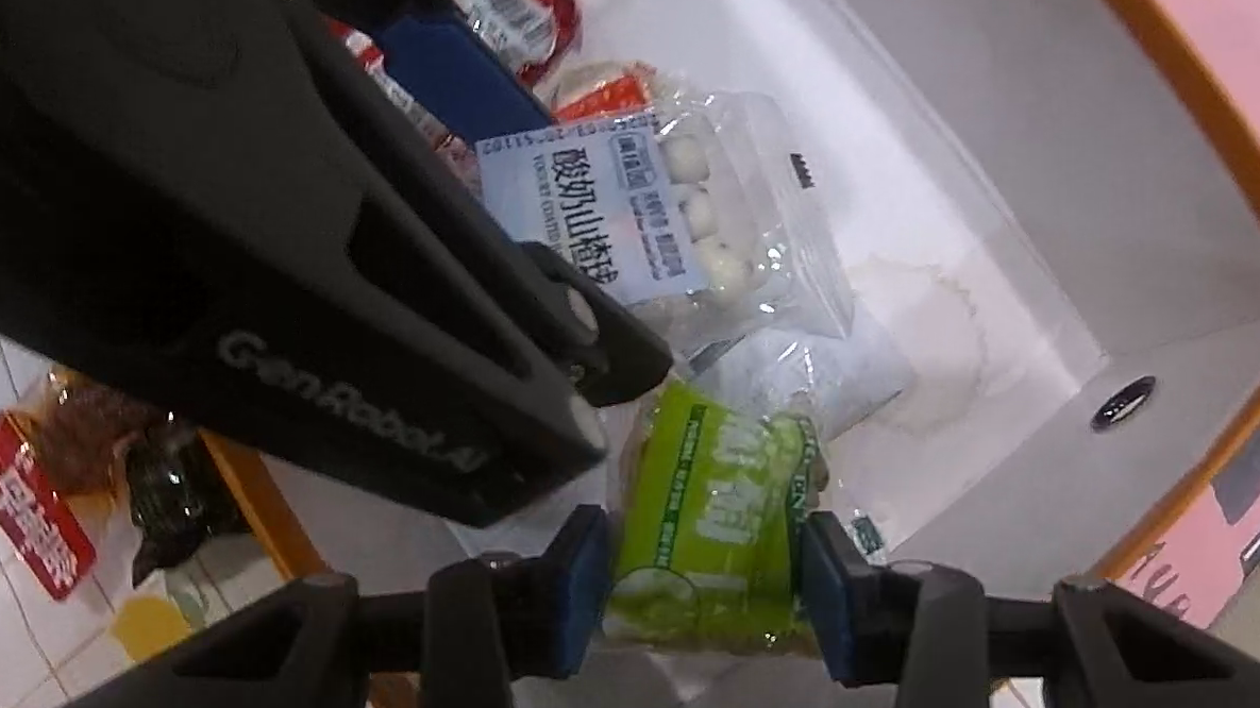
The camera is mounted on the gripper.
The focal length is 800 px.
To fit around the green snack packet, the fingers should spread 2.8 cm.
Straight-line distance, the red-labelled dark snack at [61, 487] to the hawthorn pack at [656, 219]: 22.1 cm.
Physically, the green snack packet is about 4.3 cm in length.
In the depth comparison of the green snack packet and the red-labelled dark snack, the closer one is the green snack packet.
